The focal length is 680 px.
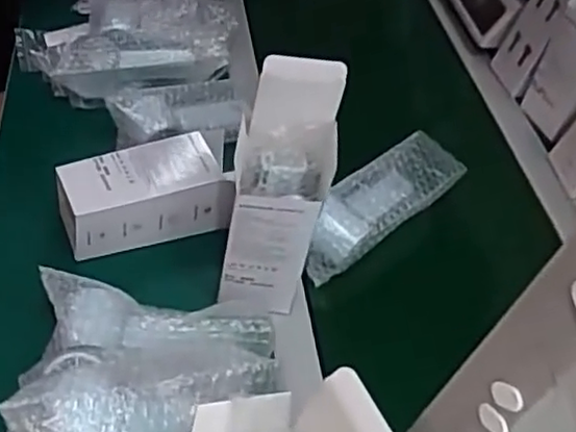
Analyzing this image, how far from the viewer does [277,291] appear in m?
0.666

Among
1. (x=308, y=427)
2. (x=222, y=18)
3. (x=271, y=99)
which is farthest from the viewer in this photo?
(x=222, y=18)

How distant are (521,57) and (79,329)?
699mm

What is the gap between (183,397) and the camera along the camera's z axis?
49.0 cm

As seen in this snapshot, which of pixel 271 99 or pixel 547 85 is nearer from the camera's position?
pixel 271 99

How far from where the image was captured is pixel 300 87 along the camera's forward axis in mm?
567

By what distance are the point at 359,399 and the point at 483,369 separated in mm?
77

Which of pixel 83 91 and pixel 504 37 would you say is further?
pixel 504 37

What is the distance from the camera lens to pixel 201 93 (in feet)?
2.659

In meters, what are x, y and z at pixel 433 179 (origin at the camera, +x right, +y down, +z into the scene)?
(0.149, -0.041, 0.783)

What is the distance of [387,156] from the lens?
780 mm

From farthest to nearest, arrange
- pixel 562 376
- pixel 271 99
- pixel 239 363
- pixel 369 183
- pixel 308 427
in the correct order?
pixel 369 183
pixel 271 99
pixel 239 363
pixel 308 427
pixel 562 376

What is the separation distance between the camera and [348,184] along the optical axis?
0.749 meters

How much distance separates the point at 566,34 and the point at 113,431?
2.391 feet

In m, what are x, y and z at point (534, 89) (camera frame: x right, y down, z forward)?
(0.305, -0.166, 0.956)

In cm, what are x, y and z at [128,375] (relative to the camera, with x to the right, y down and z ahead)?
(-11.5, 11.4, 48.3)

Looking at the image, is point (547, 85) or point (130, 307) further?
point (547, 85)

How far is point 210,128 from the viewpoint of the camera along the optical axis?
80.9cm

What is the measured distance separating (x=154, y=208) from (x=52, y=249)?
0.378ft

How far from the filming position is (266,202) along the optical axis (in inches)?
22.68

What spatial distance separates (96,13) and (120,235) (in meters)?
0.356

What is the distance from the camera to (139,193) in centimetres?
65.6

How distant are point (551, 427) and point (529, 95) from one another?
0.733 meters
